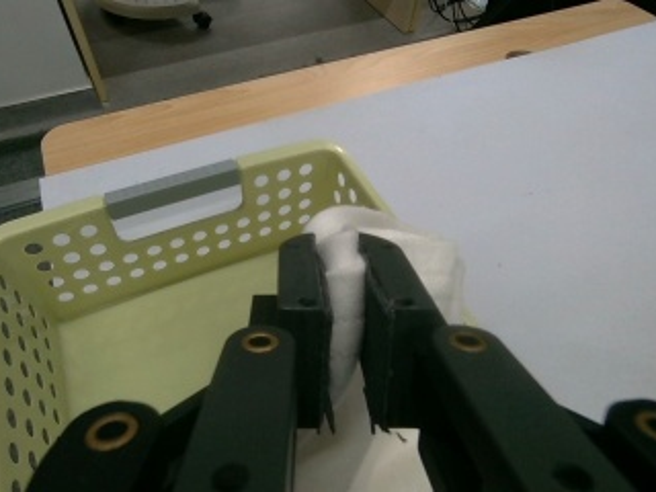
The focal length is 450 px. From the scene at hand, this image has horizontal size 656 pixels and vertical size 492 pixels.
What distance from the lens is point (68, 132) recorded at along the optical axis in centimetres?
41.3

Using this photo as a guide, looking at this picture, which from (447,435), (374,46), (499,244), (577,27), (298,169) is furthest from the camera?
(374,46)

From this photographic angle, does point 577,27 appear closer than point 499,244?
No

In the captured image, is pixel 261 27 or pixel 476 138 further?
pixel 261 27

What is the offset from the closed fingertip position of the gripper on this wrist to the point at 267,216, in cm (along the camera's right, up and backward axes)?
(-4.1, 2.8, -18.8)

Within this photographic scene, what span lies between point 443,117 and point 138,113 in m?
0.30

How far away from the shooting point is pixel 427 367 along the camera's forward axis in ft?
0.24

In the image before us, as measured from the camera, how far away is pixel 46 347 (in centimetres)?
24.0

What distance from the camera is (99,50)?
1491 millimetres

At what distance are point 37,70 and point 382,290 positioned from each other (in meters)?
1.43

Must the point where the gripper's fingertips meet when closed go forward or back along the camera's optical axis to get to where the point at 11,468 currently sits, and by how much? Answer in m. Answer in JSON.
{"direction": "forward", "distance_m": 0.049}

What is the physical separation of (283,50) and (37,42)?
781 millimetres

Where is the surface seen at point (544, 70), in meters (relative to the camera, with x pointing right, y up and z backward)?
(0.235, 0.192, -0.506)

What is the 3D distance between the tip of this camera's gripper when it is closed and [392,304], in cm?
3.5

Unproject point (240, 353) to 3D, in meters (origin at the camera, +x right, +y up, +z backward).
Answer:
(-0.014, -0.017, -0.068)

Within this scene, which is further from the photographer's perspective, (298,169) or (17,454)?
(298,169)

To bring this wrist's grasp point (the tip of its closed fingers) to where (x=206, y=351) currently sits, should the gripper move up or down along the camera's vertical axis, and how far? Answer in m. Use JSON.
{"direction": "down", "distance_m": 0.059}

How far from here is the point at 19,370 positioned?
0.20 meters

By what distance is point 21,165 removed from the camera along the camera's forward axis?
1168 mm

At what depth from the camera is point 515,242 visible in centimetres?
35.5

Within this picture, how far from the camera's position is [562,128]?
0.45 metres

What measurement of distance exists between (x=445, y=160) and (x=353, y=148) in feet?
0.27

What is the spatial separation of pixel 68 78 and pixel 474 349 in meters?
1.46

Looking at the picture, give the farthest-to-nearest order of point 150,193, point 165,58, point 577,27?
point 165,58
point 577,27
point 150,193

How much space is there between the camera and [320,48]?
62.73 inches

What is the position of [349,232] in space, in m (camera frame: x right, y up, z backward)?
(0.006, 0.004, -0.127)

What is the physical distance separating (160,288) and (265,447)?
0.27 meters
